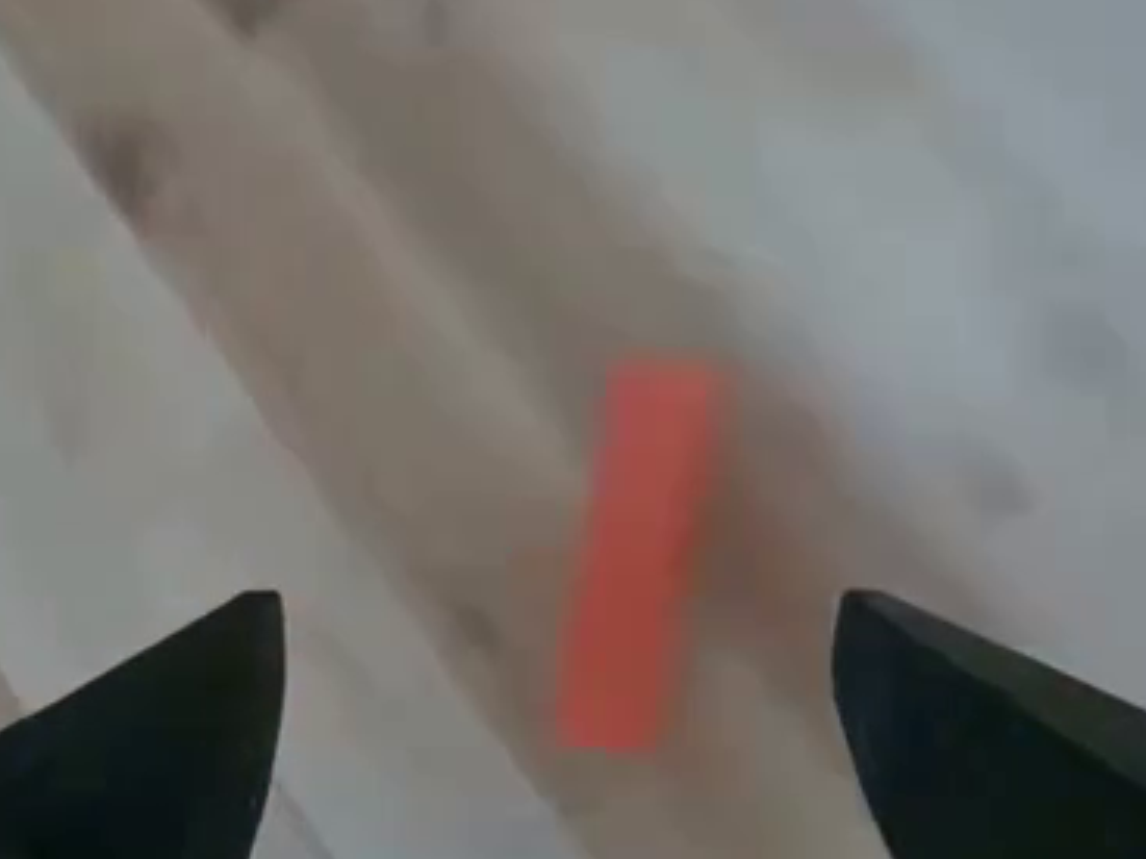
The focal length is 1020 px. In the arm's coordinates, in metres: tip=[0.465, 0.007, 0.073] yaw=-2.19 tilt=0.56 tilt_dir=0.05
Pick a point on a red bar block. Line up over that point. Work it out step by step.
Red bar block: pixel (638, 551)
Where the gripper would land: (651, 614)
Error right in the picture ≈ -0.001 m
Error up in the picture ≈ 0.010 m
Picture right, in the arm's axes = (cos(yaw), sin(yaw)) = (cos(-2.19), sin(-2.19)) = (-0.580, -0.814)
Picture up, in the arm's axes = (-sin(yaw), cos(yaw)) = (0.814, -0.580)
Move = error right × picture right + error up × picture up = -0.001 × (-0.580, -0.814) + 0.010 × (0.814, -0.580) = (0.009, -0.005) m
New position = tip + move = (0.465, 0.007) + (0.009, -0.005) = (0.474, 0.002) m
Distance to move = √(0.009² + (-0.005)²) = 0.010 m
Lined up before the move (within 0.02 m)? 0.010 < 0.02, so yes
